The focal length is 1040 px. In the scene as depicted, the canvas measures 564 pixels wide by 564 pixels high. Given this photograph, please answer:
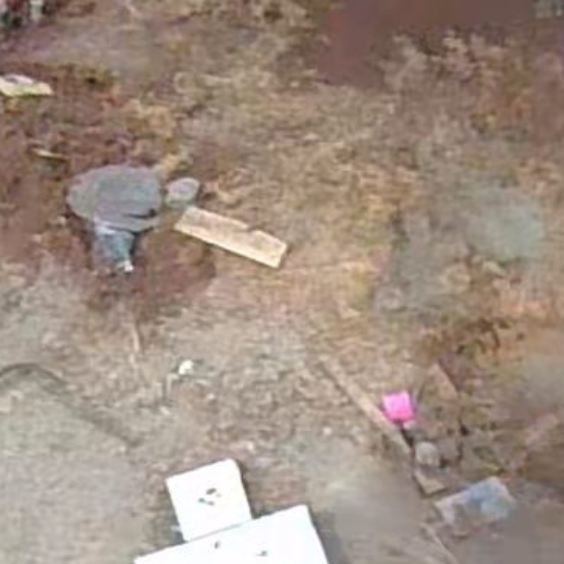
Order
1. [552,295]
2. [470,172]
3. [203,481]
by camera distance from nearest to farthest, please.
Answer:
[203,481]
[552,295]
[470,172]

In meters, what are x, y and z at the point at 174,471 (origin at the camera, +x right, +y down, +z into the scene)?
(-0.078, 0.137, 0.748)

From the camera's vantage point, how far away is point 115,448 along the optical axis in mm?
757

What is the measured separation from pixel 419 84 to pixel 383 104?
4.8cm

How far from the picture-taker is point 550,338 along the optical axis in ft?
2.725

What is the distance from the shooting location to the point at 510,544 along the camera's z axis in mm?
746

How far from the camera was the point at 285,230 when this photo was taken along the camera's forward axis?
2.935 ft

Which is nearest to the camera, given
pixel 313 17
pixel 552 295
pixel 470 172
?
pixel 552 295

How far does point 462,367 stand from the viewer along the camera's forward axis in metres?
0.817

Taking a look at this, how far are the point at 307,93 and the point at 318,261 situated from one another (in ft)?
0.677

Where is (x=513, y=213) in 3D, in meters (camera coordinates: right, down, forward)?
(0.203, -0.060, 0.920)

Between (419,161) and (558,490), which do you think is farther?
(419,161)

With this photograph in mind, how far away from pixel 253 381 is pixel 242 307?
0.069 m

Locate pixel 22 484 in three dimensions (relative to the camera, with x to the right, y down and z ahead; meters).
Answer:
(-0.185, 0.144, 0.733)

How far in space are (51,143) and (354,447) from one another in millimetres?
384

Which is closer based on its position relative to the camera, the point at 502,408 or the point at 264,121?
the point at 502,408

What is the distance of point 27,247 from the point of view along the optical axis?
0.864 meters

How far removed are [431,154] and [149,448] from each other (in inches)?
15.51

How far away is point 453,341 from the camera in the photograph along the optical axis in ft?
2.719

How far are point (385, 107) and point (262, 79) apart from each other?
0.121m

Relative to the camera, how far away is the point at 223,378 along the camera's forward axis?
31.57 inches

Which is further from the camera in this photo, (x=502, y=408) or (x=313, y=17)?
(x=313, y=17)

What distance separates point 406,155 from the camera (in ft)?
3.151
